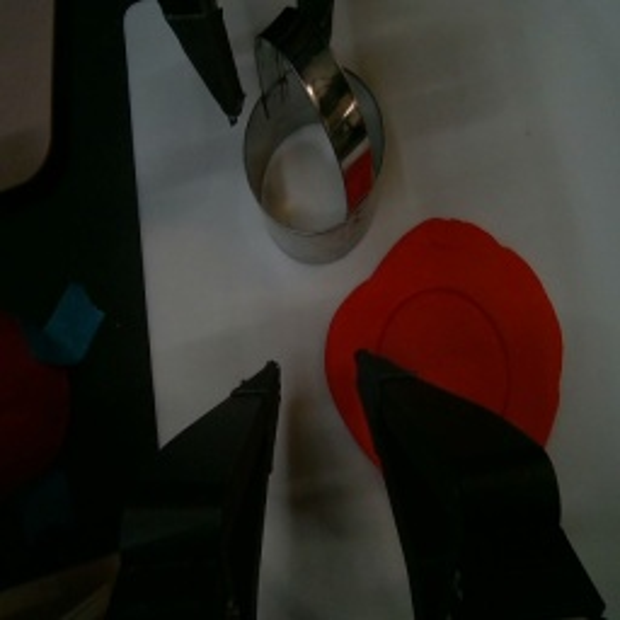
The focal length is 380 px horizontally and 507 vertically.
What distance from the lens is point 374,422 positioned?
0.422 feet

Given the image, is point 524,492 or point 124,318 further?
point 124,318

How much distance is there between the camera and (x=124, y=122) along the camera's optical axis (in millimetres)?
199

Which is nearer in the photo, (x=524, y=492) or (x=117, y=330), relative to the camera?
(x=524, y=492)

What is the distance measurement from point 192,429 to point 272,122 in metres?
0.12

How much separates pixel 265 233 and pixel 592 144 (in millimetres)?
152

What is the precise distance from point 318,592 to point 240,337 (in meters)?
0.09

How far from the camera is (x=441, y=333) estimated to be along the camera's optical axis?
0.16m

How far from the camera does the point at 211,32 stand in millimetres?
120

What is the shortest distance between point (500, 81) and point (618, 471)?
0.450ft

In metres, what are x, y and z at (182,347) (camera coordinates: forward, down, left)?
(0.177, 0.013, 0.059)

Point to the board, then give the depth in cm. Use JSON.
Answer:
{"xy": [194, 291], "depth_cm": 18.1}

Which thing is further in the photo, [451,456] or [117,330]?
[117,330]

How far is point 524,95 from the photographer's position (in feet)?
0.58

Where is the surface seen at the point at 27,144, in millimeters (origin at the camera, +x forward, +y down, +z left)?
(199, -67, 150)

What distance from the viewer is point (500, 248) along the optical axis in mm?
162

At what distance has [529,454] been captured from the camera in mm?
74

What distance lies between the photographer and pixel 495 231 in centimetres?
16.9
